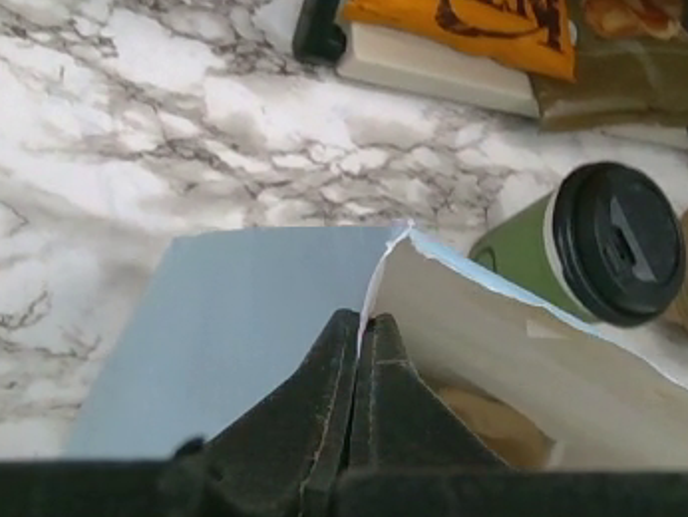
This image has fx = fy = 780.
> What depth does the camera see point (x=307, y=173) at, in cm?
45.4
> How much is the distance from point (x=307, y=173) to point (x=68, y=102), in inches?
5.2
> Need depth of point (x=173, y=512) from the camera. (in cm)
3.8
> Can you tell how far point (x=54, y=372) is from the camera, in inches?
14.3
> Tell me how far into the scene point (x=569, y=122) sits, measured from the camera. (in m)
0.523
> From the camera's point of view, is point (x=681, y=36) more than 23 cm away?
yes
